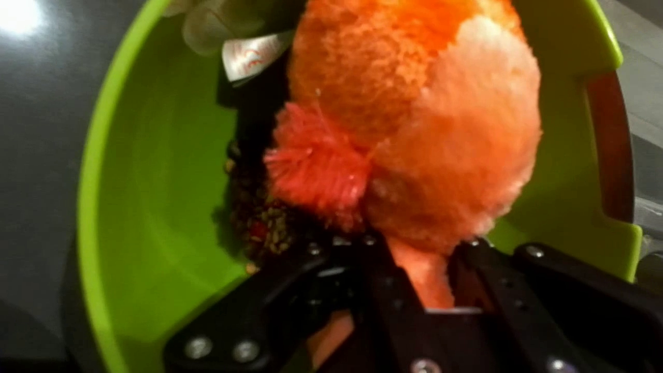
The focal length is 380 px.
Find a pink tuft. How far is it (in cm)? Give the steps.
Position in the image: (321, 166)
Endpoints: (273, 148), (368, 181)
Size in pixels = sqrt((368 - 273)^2 + (181 - 148)^2) = 101 px
Physical size: about 3.2 cm
Depth = focal length * physical size / size in pixels = 380 * 3.2 / 101 = 12.0 cm
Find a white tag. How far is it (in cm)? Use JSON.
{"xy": [253, 56], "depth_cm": 13.8}
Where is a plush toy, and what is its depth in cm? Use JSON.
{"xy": [456, 140], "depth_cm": 11.0}
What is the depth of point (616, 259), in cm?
14.9
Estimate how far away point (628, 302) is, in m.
0.097
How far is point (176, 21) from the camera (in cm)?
10.5
